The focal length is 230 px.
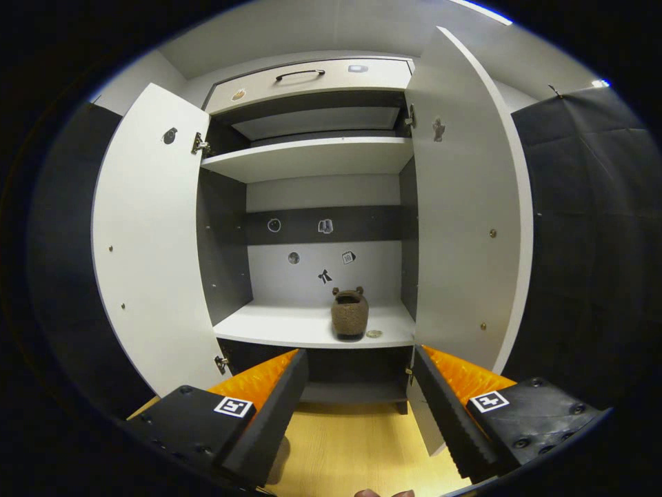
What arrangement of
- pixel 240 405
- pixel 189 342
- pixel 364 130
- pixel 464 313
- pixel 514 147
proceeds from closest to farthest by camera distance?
pixel 240 405 < pixel 514 147 < pixel 464 313 < pixel 189 342 < pixel 364 130

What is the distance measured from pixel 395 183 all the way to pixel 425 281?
16.47 inches

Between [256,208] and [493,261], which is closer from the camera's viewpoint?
[493,261]

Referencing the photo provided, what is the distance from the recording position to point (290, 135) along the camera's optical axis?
2.039ft

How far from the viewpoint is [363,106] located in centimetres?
43.8

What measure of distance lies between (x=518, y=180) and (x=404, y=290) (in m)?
0.540

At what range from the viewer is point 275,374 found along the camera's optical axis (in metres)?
0.108

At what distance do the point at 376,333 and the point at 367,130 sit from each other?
657 millimetres

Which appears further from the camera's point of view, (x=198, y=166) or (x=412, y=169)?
(x=412, y=169)

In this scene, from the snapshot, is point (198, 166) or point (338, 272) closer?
point (198, 166)

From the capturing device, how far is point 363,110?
0.463 m

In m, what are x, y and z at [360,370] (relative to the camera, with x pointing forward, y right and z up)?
(0.538, 0.074, -0.392)

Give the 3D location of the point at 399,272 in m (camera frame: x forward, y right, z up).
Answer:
(0.670, 0.215, -0.085)

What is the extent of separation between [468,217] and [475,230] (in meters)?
0.022

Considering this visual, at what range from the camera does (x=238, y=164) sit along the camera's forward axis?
1.486 feet

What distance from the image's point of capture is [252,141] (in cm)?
63.0

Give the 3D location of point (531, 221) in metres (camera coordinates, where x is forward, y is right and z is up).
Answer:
(0.117, 0.152, 0.026)

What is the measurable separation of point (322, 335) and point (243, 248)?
0.404m

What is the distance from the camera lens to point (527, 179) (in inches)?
4.47

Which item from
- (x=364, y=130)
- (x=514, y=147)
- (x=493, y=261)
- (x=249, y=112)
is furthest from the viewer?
(x=364, y=130)

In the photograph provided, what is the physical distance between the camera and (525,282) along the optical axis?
0.122 meters

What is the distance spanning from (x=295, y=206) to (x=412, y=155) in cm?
39.5

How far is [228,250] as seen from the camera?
0.578m
